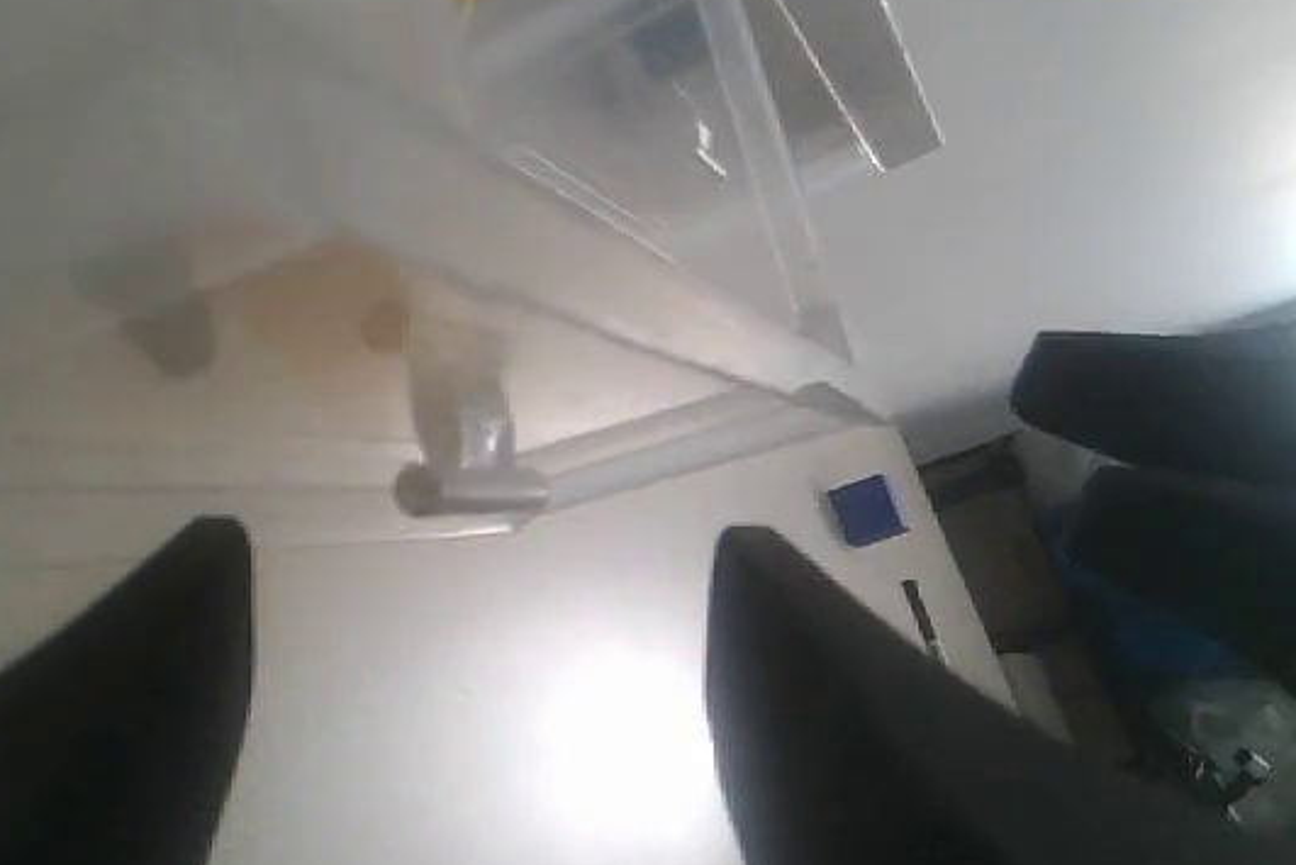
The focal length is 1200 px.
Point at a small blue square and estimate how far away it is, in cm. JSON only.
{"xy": [866, 508], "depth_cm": 132.0}
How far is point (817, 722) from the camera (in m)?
0.094
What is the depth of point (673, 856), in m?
0.567
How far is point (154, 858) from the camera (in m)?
0.090
